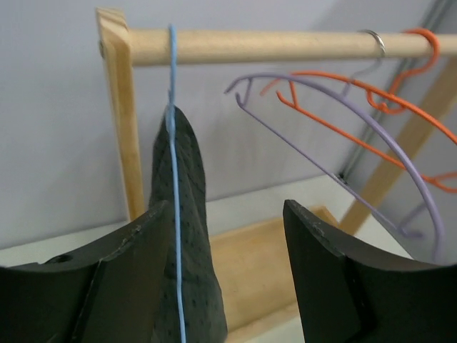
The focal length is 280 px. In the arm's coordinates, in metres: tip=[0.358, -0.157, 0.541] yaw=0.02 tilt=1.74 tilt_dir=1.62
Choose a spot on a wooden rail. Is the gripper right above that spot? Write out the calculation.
Wooden rail: pixel (271, 44)
Spot straight below the gripper: below the image
Offset right in the image ≈ 0.036 m
Offset up in the image ≈ 0.163 m
Image right, in the arm's axes = (cos(yaw), sin(yaw)) = (cos(0.02), sin(0.02)) = (1.000, 0.020)
Image up, in the arm's axes = (-sin(yaw), cos(yaw)) = (-0.020, 1.000)
Move = offset right × image right + offset up × image up = 0.036 × (1.000, 0.020) + 0.163 × (-0.020, 1.000) = (0.033, 0.164) m
Target = tip + move = (0.358, -0.157) + (0.033, 0.164) = (0.391, 0.007) m
Distance to move = √(0.033² + 0.164²) = 0.167 m
Lined up (within 0.02 m)? 0.167 ≥ 0.02, so no
